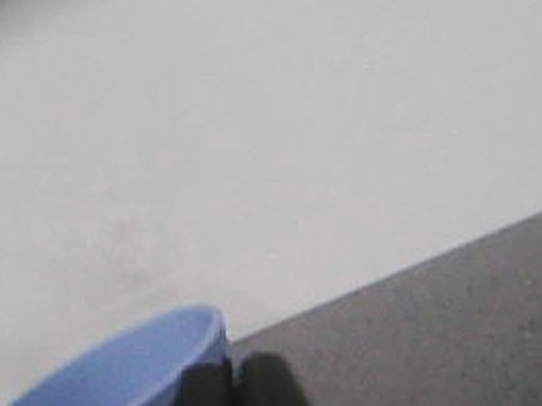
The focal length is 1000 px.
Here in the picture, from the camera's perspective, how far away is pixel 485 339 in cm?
45.6

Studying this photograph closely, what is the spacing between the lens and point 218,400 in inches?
3.94

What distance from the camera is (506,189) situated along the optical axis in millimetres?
562

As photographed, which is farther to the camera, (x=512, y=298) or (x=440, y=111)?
(x=440, y=111)

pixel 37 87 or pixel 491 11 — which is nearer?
pixel 491 11

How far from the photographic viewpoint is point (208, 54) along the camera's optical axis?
57.0cm

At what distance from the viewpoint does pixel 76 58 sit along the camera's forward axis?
0.59m

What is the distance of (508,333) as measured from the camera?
0.45 meters

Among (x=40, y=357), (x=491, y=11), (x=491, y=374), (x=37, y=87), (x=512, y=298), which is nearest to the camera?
(x=491, y=374)

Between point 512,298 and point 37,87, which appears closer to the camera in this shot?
point 512,298

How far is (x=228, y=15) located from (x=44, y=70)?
11.9cm

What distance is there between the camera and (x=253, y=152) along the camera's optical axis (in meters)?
0.58

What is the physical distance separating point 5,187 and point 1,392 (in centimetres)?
14.2

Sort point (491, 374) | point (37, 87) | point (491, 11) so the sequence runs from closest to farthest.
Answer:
point (491, 374)
point (491, 11)
point (37, 87)

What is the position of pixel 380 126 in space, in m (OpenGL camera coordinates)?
(0.062, 0.043, -0.564)

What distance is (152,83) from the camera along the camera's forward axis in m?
0.58

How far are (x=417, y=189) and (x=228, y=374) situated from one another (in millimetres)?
471

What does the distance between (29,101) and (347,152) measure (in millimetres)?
194

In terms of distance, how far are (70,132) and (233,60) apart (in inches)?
4.36

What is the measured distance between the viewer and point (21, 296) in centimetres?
63.9

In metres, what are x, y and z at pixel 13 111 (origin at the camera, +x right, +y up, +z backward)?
(-0.156, 0.055, -0.604)

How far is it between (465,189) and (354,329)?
0.336 feet

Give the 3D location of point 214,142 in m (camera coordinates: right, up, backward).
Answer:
(-0.033, 0.035, -0.585)
